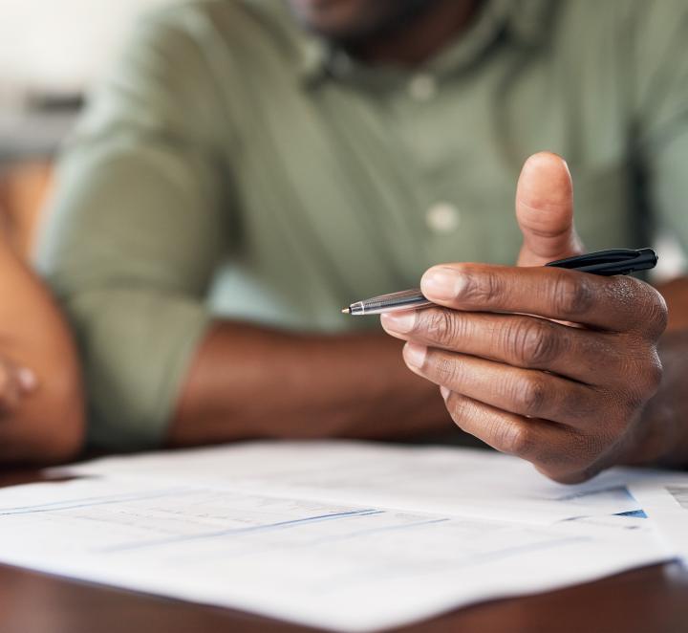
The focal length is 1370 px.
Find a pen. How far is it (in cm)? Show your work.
Pixel: (571, 263)
Endpoints: (345, 312), (655, 254)
Span in pixels = sqrt((655 - 345)^2 + (312 - 254)^2) = 315 px
Physical span ≈ 13.8 cm
Depth = focal length * physical span / span in pixels = 1370 * 13.8 / 315 = 60.0 cm
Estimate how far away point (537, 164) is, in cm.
62.6
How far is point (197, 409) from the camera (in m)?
0.875
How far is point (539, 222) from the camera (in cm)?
64.5
